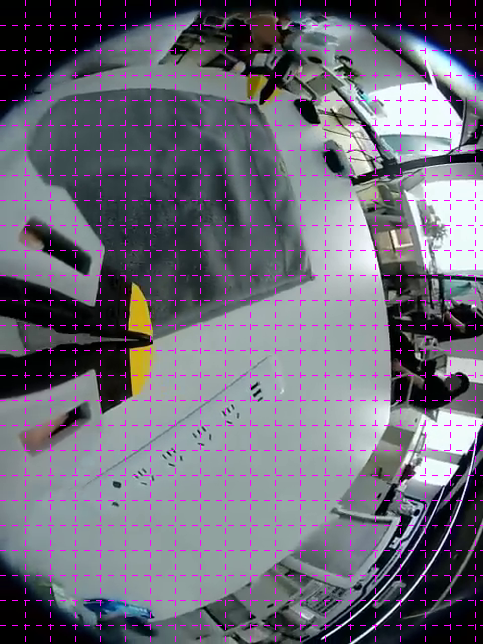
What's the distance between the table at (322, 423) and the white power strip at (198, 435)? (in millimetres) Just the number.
242
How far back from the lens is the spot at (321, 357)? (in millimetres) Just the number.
326
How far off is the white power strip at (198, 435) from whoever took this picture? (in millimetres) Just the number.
207
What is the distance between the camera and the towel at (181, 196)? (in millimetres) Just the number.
171
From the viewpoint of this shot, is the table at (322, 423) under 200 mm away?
no
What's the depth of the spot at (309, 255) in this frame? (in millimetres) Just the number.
297
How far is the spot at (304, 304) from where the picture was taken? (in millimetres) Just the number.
295
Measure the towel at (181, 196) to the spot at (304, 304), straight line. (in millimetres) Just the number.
215
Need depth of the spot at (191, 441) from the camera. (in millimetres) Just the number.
202
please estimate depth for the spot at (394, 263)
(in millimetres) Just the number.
2089
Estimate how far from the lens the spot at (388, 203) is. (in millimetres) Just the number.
1475
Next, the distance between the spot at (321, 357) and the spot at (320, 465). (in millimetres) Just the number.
247
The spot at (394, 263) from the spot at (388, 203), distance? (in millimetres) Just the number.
864
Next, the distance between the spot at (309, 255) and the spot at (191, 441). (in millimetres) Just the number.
295
